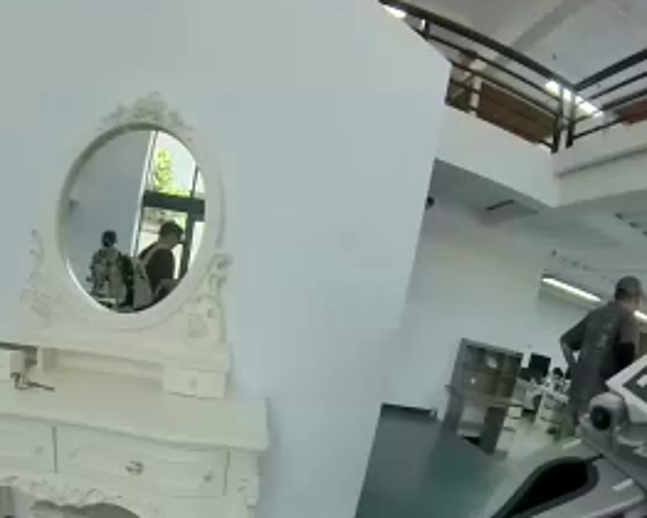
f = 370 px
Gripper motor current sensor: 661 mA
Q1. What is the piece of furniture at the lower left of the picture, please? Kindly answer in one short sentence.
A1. It is a white dressing table with drawers.

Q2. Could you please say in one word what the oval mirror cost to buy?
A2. Unknown

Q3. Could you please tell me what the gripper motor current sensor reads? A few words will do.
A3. It reads 661 mA.

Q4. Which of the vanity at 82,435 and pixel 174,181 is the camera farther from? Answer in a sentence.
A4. As for the vanity at 82,435 and pixel 174,181, the farther away is pixel 174,181.

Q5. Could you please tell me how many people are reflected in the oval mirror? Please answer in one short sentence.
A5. Two people are reflected in the mirror.

